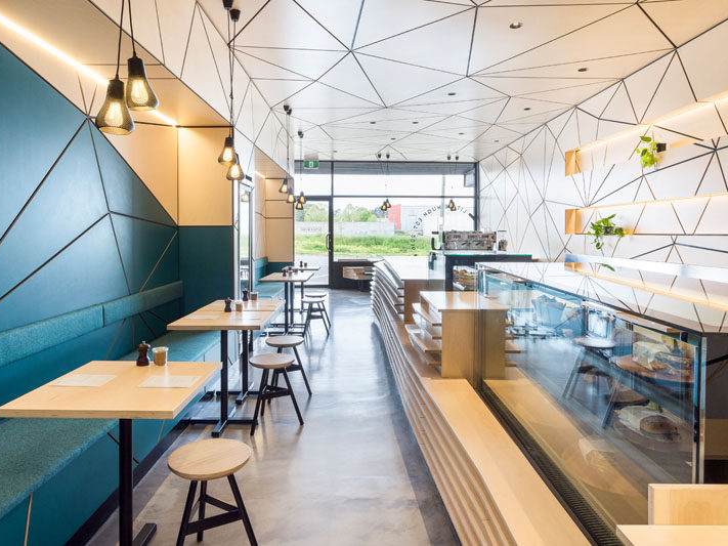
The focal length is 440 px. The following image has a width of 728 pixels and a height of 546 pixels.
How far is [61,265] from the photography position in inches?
126

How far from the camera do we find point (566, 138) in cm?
737

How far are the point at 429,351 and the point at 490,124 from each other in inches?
250

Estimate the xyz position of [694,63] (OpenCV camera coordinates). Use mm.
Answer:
(3409, -2166, 4635)

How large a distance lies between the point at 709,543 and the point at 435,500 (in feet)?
6.71

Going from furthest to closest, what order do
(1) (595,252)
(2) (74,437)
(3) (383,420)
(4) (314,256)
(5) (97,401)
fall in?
(4) (314,256)
(1) (595,252)
(3) (383,420)
(2) (74,437)
(5) (97,401)

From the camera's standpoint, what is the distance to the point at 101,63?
340 centimetres

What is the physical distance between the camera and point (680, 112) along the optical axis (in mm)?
4874

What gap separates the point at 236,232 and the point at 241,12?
2333 millimetres

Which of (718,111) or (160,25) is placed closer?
(160,25)

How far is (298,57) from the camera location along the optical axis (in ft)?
16.7

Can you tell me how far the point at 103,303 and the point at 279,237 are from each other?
623cm

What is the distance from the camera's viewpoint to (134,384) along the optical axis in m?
2.20

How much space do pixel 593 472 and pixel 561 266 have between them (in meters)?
1.64

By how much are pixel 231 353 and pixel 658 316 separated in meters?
4.79

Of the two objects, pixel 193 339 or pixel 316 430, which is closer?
pixel 316 430

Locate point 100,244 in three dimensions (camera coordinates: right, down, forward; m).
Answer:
(-2.26, -0.25, 3.71)

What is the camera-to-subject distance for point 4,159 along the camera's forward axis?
264 cm

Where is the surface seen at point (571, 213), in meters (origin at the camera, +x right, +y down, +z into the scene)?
(3.33, -0.95, 7.16)

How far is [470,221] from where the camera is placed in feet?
41.3

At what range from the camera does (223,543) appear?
2285mm

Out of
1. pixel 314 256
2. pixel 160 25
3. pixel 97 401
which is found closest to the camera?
pixel 97 401

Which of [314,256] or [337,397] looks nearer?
[337,397]
